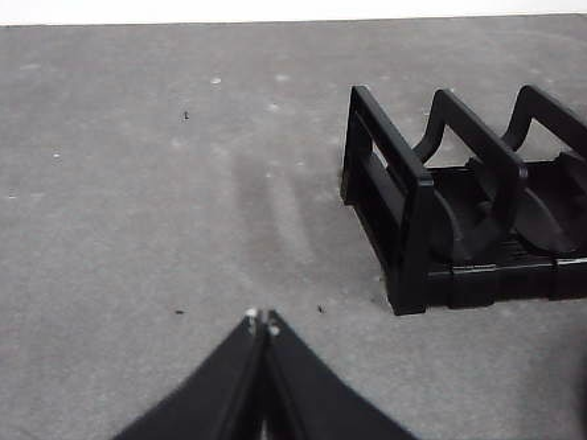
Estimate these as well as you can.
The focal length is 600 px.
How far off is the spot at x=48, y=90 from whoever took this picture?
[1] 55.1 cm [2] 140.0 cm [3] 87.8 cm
1
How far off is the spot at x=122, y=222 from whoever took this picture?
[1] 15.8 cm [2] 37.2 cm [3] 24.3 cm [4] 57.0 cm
2
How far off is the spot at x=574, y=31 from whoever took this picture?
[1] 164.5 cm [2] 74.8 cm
2
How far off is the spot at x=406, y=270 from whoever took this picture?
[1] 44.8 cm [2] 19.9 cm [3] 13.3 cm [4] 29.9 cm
4
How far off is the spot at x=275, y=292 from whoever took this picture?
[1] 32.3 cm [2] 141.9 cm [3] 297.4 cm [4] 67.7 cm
1
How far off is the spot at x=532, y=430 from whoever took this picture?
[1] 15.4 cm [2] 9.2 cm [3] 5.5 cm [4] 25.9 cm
4
